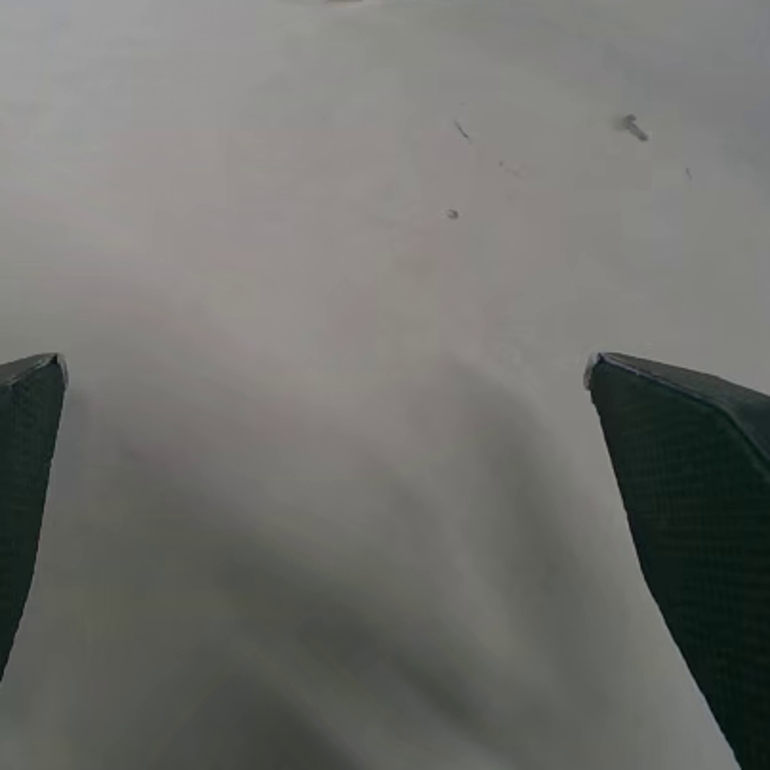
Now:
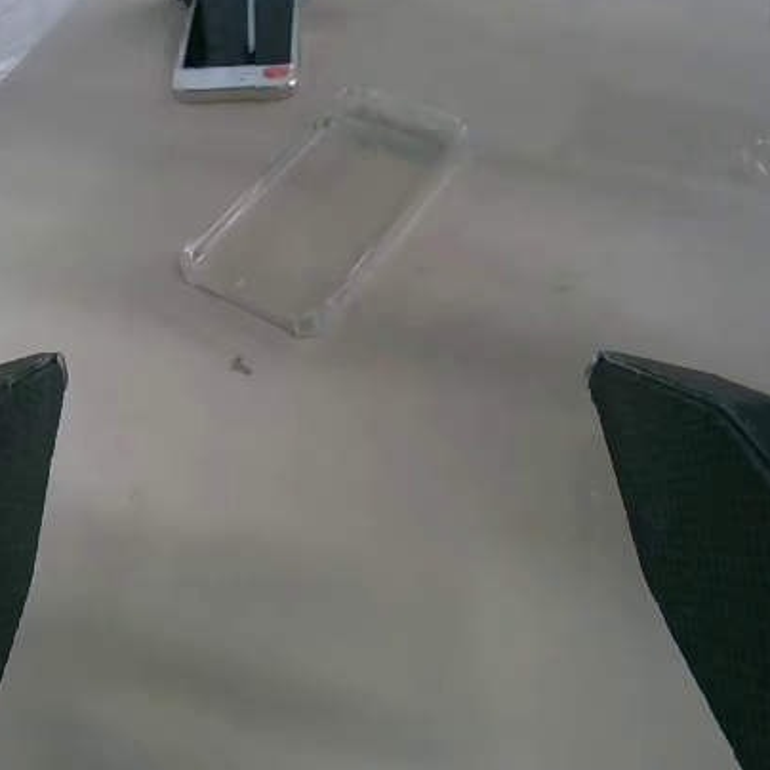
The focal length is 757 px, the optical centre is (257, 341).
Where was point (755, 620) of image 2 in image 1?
on the gripper
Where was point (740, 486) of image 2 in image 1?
on the gripper
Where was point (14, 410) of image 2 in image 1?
on the gripper
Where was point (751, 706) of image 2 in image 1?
on the gripper
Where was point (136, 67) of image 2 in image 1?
out of view
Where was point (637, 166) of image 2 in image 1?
out of view
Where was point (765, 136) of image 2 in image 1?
out of view
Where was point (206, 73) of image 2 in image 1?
out of view
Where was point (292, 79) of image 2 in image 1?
out of view
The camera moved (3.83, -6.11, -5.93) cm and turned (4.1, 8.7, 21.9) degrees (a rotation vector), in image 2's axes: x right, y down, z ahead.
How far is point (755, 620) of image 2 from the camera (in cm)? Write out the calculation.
Match in image 1: it moves with the camera, so can't triangulate
Estimated depth: about 6.7 cm
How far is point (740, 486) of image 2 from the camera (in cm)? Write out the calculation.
Match in image 1: it moves with the camera, so can't triangulate
Estimated depth: about 6.8 cm
